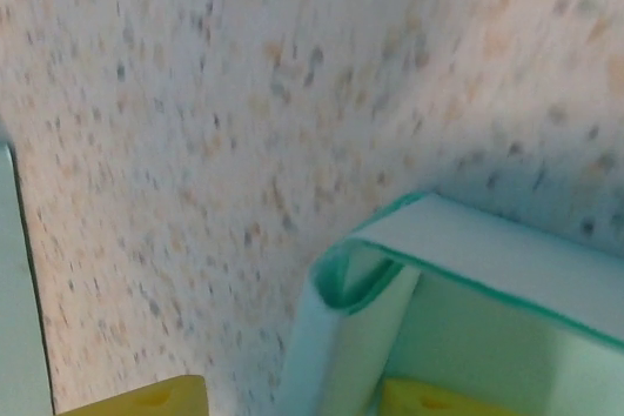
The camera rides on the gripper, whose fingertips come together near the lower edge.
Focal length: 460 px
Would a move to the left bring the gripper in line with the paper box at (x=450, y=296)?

no

